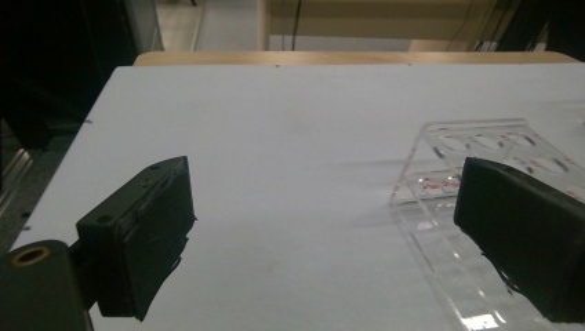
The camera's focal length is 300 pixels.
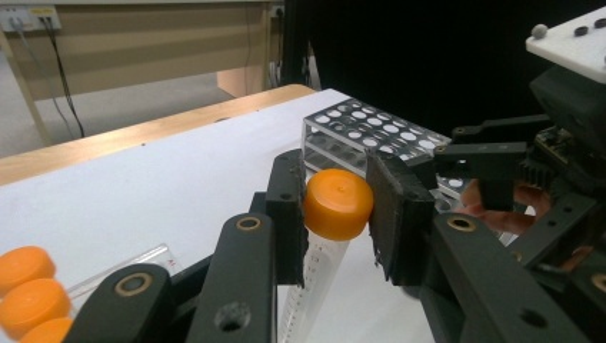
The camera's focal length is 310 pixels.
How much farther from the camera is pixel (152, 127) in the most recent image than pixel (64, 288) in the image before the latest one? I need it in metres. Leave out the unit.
0.457
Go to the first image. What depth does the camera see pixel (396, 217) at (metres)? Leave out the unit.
0.221
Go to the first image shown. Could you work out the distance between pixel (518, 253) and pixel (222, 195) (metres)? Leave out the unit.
0.185
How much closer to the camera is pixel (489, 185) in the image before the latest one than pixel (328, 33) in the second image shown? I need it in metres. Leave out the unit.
1.357
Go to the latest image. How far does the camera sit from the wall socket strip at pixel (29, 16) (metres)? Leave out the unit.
1.121
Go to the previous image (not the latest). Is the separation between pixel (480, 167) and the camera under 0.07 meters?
no
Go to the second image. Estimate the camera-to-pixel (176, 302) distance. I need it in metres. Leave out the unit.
0.065
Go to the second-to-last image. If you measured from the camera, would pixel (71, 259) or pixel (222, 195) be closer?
pixel (71, 259)
